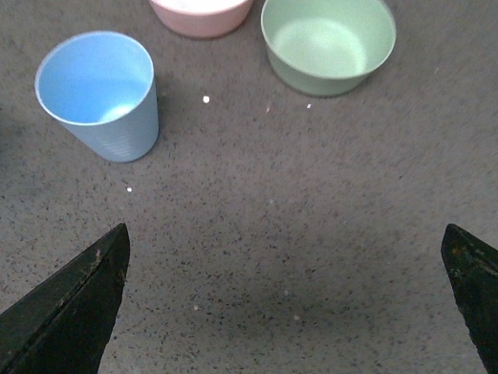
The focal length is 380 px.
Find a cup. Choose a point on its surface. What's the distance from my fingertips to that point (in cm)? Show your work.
Where the fingertips would meet: at (277, 234), depth ≈ 10.0 cm
Cup: at (95, 84), depth ≈ 29.9 cm
Forward = object depth - fingertip depth = 29.9 - 10.0 = 19.9 cm
Right of the fingertips ≈ -12.8 cm
Down from the fingertips ≈ -7.3 cm
Distance = √(forward² + right² + down²) = √(19.9² + (-12.8)² + (-7.3)²) = 24.8 cm
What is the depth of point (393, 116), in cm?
34.6
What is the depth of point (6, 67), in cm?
35.3
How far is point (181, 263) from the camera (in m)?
0.281
